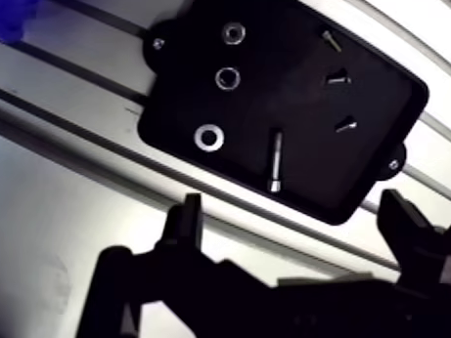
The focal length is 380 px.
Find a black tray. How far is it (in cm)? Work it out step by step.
Pixel: (284, 59)
Edge pixels: (229, 178), (316, 14)
Size in pixels = √((316 - 229)² + (178 - 14)²) = 186 px
Real size ≈ 14.9 cm
Depth = focal length × real size / size in pixels = 380 × 14.9 / 186 = 30.4 cm
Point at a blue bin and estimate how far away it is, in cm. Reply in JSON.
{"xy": [8, 1], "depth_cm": 20.8}
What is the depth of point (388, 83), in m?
0.285
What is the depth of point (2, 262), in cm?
35.5
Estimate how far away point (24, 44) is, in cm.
27.6
